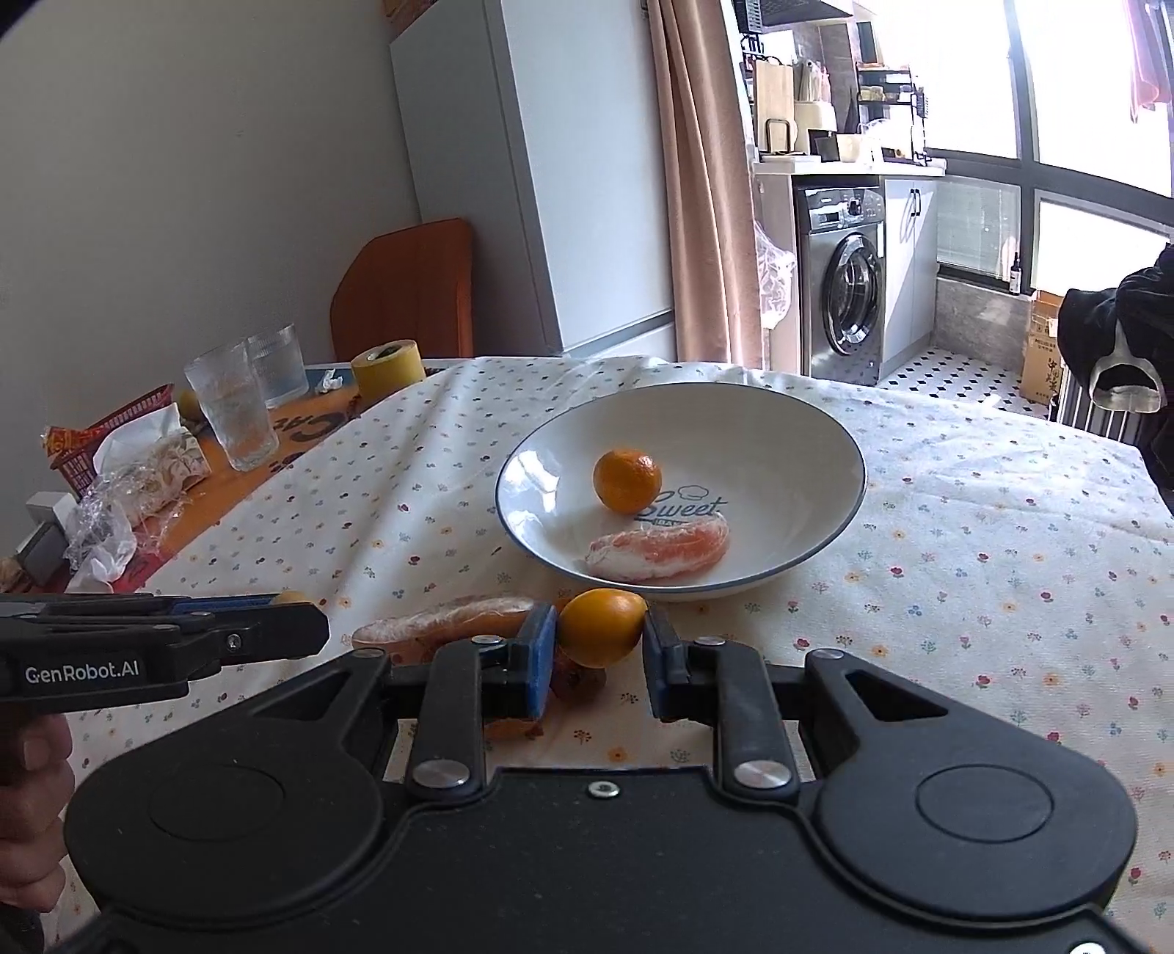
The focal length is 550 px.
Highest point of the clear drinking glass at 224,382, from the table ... 4 in
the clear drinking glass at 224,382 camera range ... 17 in
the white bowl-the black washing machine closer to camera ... The white bowl
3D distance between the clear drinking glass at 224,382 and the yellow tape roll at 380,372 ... 7 in
